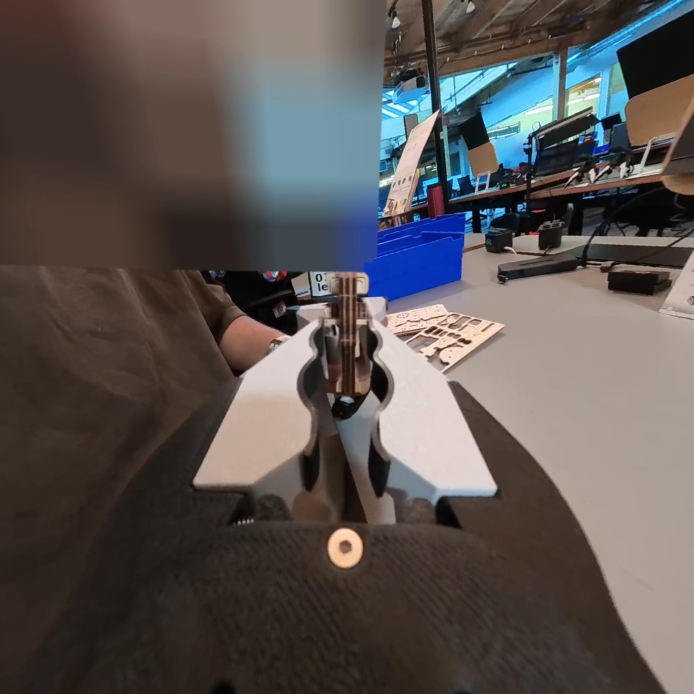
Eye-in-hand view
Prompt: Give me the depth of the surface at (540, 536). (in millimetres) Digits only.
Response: 55

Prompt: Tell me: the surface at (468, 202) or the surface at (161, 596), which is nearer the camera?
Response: surface at (161, 596)

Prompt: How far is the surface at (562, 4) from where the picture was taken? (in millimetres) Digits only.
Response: 4874

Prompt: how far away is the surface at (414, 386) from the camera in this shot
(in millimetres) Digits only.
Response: 91

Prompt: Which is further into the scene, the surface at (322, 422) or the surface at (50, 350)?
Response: surface at (322, 422)

